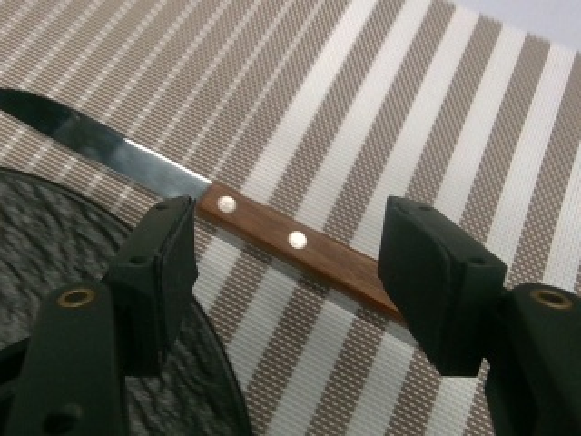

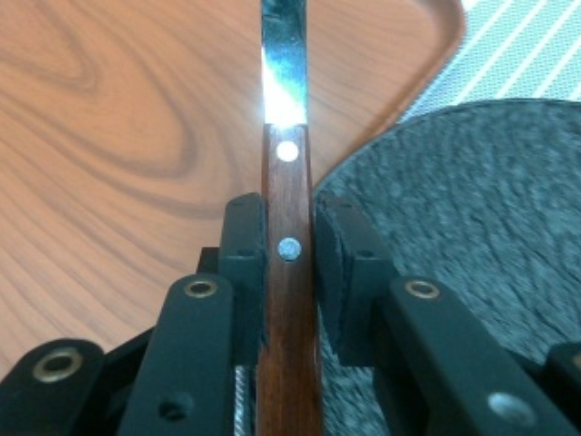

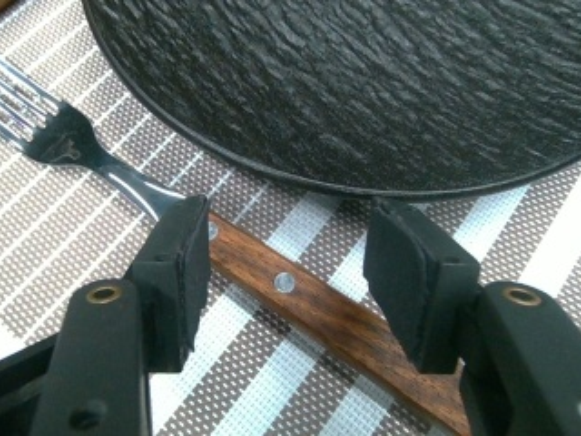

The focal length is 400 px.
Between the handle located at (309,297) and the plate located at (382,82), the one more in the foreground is the handle.
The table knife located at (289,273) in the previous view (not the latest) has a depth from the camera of 93 millimeters.
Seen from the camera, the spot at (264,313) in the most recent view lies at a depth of 120 millimeters.
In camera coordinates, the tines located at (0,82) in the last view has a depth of 140 millimeters.
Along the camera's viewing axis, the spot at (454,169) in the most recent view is 117 millimeters out.
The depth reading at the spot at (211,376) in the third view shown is 113 millimeters.
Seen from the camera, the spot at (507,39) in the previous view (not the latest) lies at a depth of 199 millimeters.
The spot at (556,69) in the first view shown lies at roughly 183 millimeters from the camera.
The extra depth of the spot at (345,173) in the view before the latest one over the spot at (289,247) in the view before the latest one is 52 millimeters.
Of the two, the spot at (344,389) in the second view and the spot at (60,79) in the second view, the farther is the spot at (60,79) in the second view.
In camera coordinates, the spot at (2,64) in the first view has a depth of 155 millimeters.
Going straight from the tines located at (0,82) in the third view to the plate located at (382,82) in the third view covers 141 millimeters.
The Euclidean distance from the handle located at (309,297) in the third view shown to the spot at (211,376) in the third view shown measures 37 millimeters.
